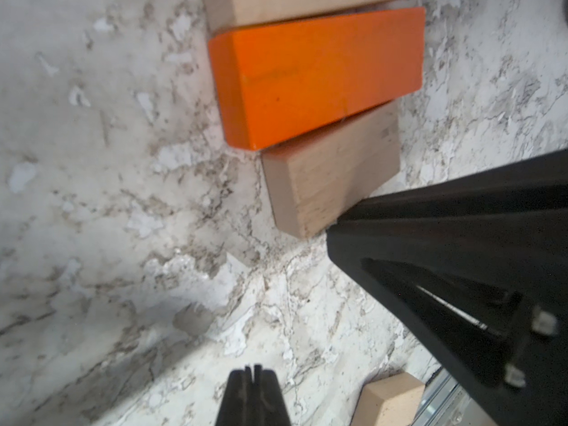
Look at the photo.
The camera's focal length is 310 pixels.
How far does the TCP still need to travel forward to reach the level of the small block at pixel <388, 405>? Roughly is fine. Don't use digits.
five centimetres

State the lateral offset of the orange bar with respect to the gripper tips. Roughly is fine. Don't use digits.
right by two centimetres

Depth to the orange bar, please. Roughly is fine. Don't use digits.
nine centimetres

